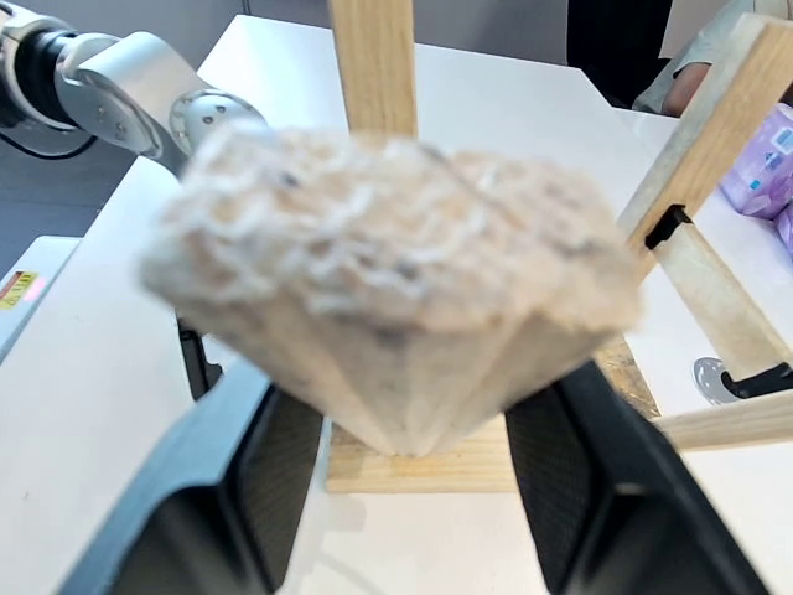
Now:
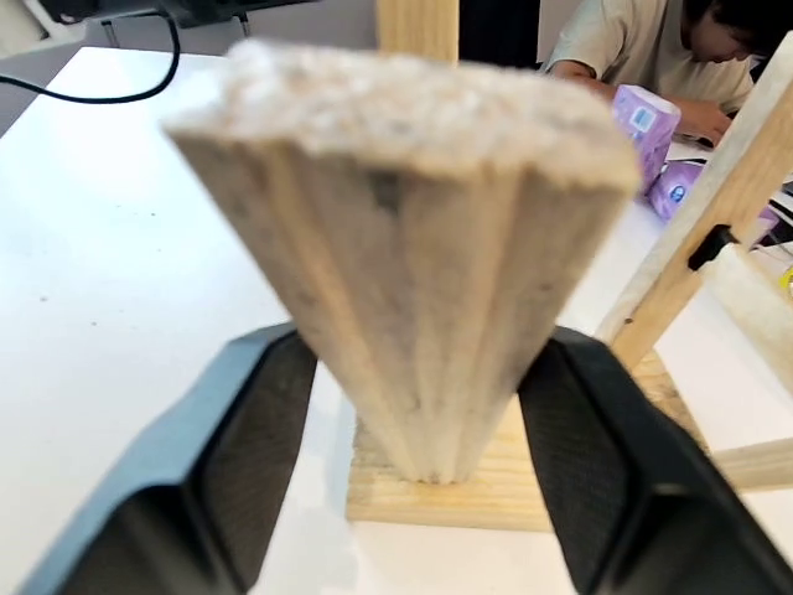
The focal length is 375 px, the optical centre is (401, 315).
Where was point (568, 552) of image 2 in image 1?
on the gripper
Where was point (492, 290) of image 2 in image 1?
moved
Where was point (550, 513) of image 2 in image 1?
on the gripper
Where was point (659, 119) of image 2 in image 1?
out of view
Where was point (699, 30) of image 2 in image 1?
out of view
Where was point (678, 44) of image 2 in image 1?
out of view
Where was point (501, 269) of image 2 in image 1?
moved
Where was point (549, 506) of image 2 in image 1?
on the gripper
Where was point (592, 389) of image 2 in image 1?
on the gripper
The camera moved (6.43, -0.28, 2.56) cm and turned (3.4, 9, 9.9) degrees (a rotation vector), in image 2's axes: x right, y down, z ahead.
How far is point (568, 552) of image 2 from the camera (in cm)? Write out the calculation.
In image 1: it moves with the camera, so can't triangulate
Depth ≈ 7.0 cm
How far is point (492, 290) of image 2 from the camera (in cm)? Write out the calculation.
In image 1: it moved, so can't triangulate
Depth ≈ 5.7 cm
